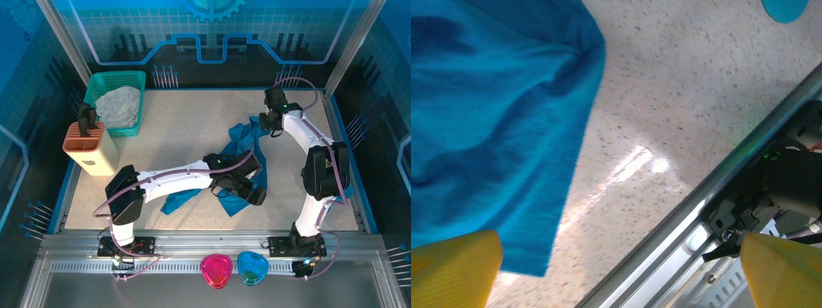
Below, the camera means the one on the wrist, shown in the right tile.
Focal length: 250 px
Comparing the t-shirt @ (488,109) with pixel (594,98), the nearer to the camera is the t-shirt @ (488,109).
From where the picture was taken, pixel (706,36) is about 8.9in away.
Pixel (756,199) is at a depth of 10.3in.
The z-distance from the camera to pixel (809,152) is 9.3in.
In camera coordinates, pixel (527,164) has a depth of 6.9in.
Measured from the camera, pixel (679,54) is 8.6in away.
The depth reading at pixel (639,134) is 8.4in.
